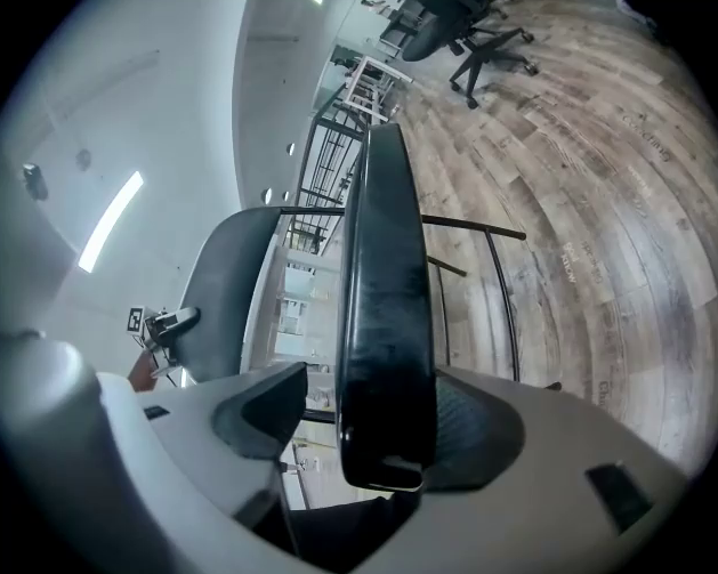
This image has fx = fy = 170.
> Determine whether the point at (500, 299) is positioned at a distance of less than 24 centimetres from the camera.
no
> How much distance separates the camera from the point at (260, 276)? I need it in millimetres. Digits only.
591
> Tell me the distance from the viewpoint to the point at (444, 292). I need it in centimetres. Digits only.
75.3
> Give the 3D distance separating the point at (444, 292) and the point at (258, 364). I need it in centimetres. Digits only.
82.7
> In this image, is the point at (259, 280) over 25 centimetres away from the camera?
yes
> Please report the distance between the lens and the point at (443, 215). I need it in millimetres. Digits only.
818
